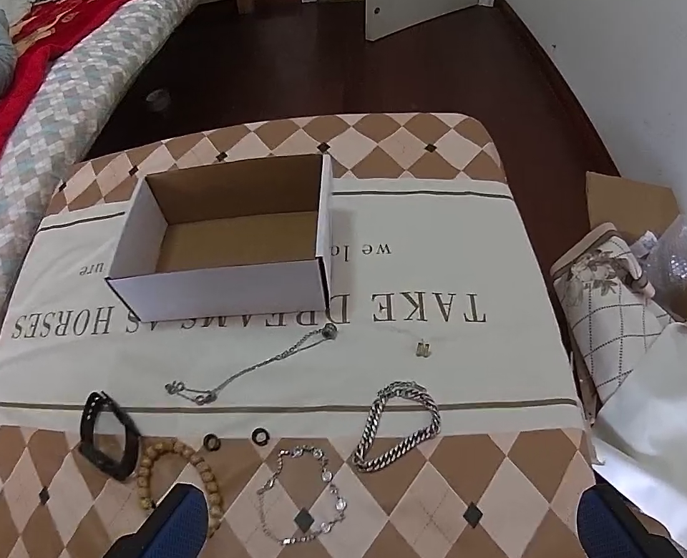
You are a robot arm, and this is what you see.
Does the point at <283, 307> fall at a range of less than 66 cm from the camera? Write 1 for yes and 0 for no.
1
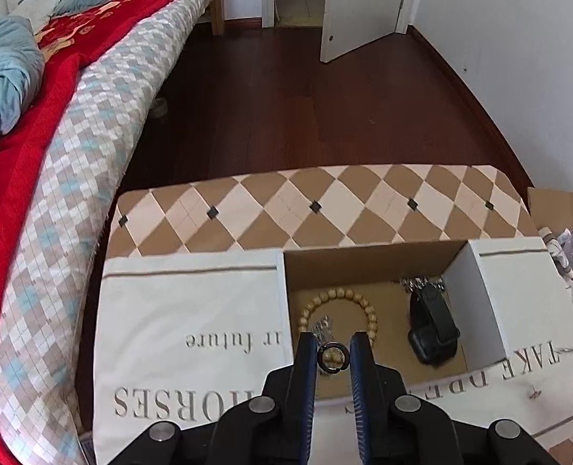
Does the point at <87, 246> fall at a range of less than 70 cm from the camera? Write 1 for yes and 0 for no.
1
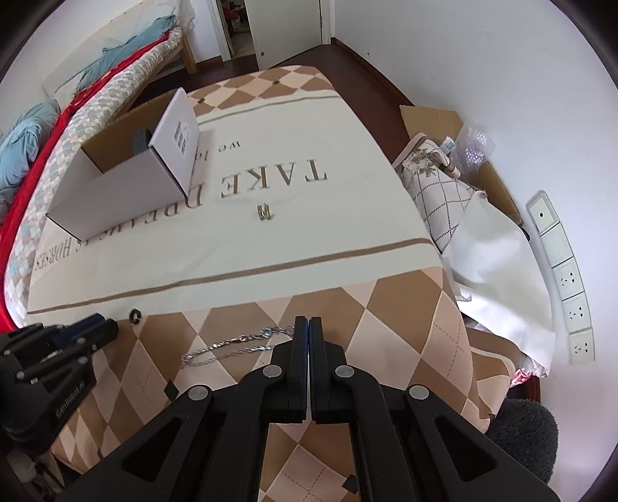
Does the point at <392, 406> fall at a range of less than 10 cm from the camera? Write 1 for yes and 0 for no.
1
